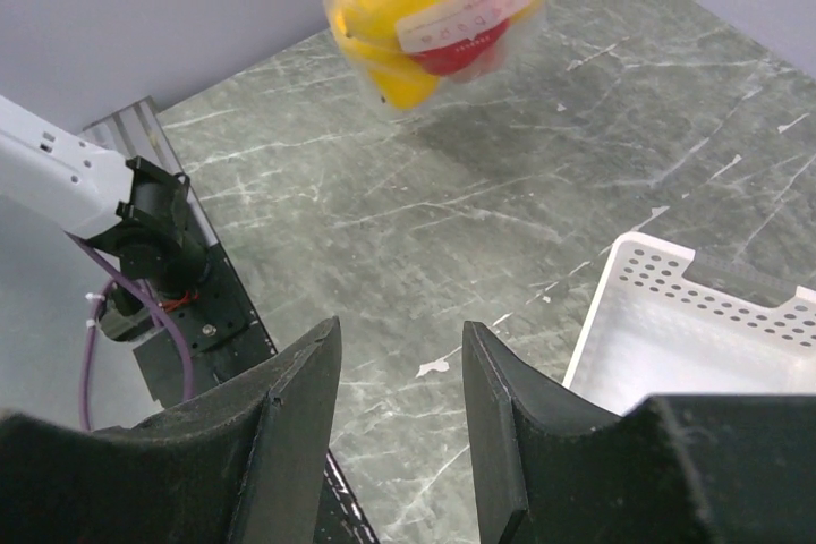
Operator: Determine whether the white perforated basket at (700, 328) is within 30 inches of the end-effector fingertips.
Robot: Yes.
